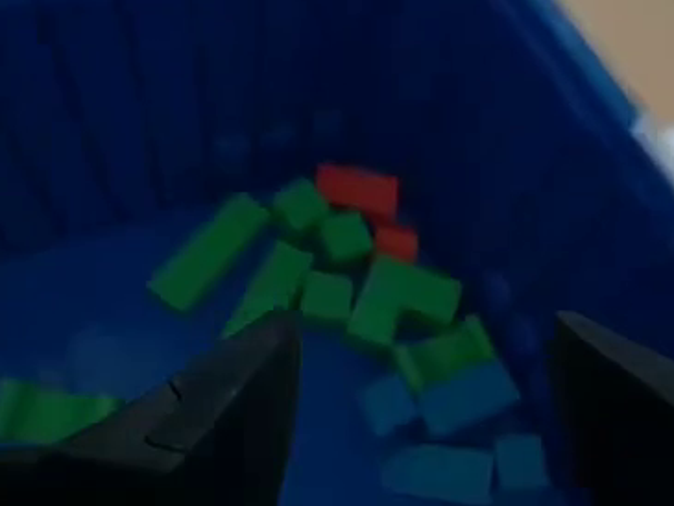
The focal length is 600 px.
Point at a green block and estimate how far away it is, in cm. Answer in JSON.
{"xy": [183, 281], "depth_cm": 37.0}
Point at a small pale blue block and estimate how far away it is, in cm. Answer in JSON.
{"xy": [519, 453], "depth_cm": 33.3}
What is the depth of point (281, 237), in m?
0.41
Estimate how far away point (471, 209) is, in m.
0.35
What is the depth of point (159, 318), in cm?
37.0
